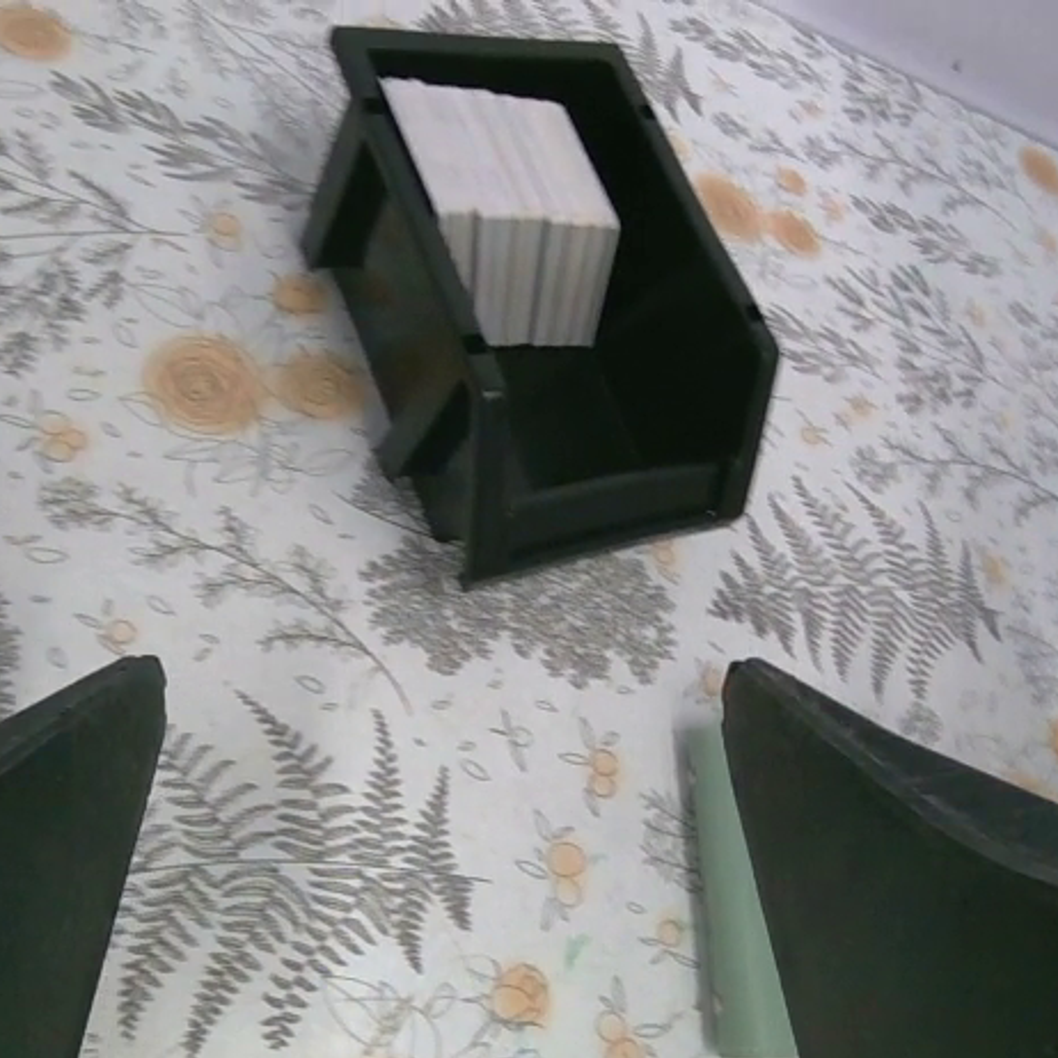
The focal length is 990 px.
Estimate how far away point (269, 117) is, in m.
0.394
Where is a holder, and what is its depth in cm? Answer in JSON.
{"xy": [573, 452], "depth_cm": 37.9}
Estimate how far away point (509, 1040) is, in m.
0.285
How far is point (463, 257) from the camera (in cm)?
31.8
